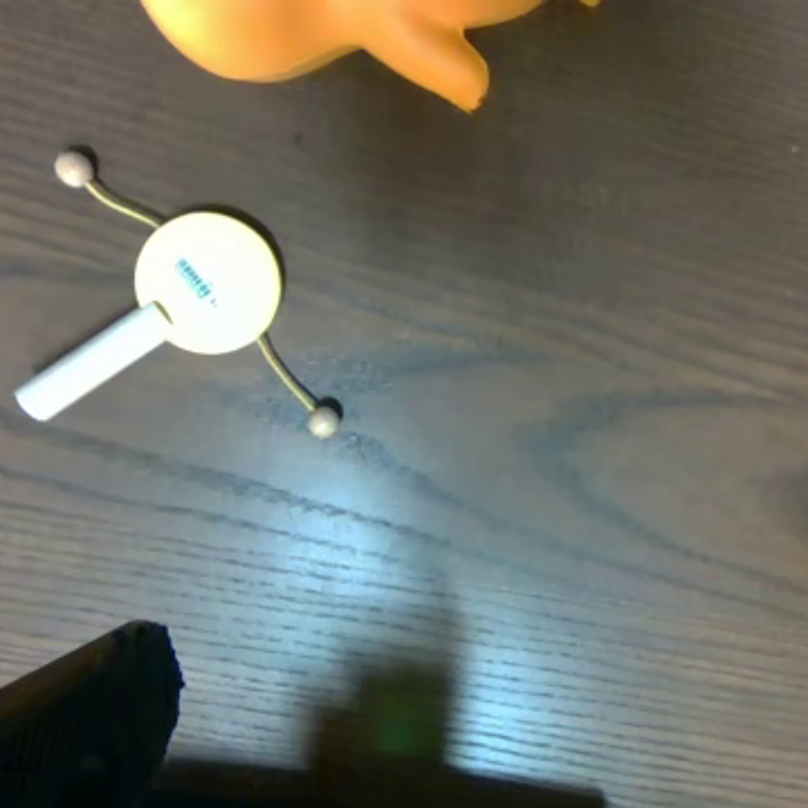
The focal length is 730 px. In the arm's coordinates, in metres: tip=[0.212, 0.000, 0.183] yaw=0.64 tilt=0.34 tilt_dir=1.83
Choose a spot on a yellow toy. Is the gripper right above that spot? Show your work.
Yellow toy: at (259, 41)
Spot straight below the gripper: (444, 420)
Error right in the picture ≈ -0.055 m
Error up in the picture ≈ 0.121 m
Picture right, in the arm's axes = (cos(yaw), sin(yaw)) = (cos(0.64), sin(0.64)) = (0.802, 0.597)
Picture up, in the arm's axes = (-sin(yaw), cos(yaw)) = (-0.597, 0.802)
Move = error right × picture right + error up × picture up = -0.055 × (0.802, 0.597) + 0.121 × (-0.597, 0.802) = (-0.116, 0.064) m
Goal = tip + move = (0.212, 0.000) + (-0.116, 0.064) = (0.096, 0.064) m
Distance to move = √((-0.116)² + 0.064²) = 0.132 m
Lined up (within 0.02 m)? 0.132 ≥ 0.02, so no
